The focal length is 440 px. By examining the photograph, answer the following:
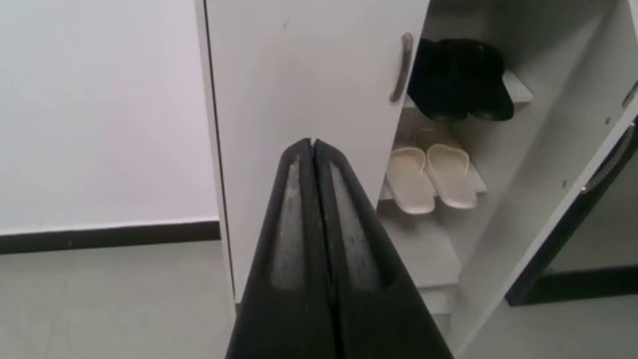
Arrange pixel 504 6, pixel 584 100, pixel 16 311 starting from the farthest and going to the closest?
pixel 16 311 → pixel 504 6 → pixel 584 100

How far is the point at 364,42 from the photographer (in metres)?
0.54

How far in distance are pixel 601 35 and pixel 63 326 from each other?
1181 mm

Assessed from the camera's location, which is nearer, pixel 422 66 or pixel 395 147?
pixel 422 66

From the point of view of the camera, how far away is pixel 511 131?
0.82 meters

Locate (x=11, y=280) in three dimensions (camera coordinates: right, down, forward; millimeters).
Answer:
(-782, 257, 1052)

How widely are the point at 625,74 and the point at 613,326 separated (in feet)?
2.70

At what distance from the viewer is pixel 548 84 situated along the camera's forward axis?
0.72m

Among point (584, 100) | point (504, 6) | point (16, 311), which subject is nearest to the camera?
point (584, 100)

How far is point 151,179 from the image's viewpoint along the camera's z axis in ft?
3.35

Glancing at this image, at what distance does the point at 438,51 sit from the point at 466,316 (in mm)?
616

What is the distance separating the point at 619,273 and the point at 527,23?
750 mm

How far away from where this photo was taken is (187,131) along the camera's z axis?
0.94m

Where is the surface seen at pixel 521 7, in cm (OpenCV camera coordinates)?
(34.2, -29.3, 77.8)

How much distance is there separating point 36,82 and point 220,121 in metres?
0.48

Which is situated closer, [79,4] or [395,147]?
[79,4]

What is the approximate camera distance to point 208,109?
53.9 centimetres

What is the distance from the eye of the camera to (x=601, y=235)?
0.98 m

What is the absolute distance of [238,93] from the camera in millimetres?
542

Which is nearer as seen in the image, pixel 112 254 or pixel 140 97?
pixel 140 97

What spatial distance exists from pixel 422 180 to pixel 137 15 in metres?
0.62

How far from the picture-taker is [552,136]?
73.4cm

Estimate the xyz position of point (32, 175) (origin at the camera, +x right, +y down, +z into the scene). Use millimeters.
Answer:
(-652, -9, 946)
